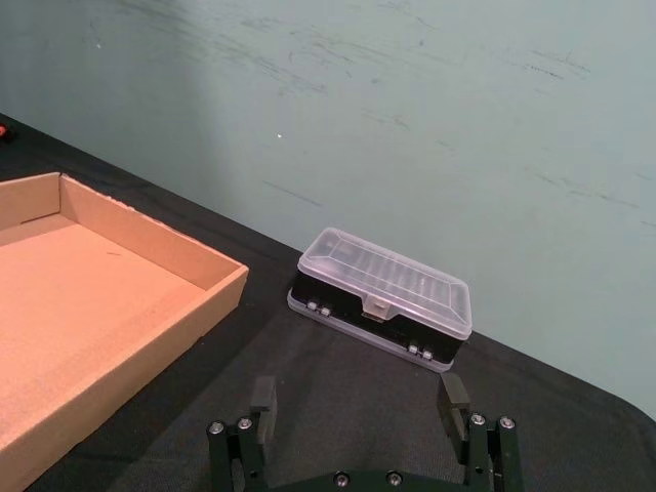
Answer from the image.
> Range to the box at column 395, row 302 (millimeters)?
330 millimeters.
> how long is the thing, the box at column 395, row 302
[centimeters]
15.0 centimeters.
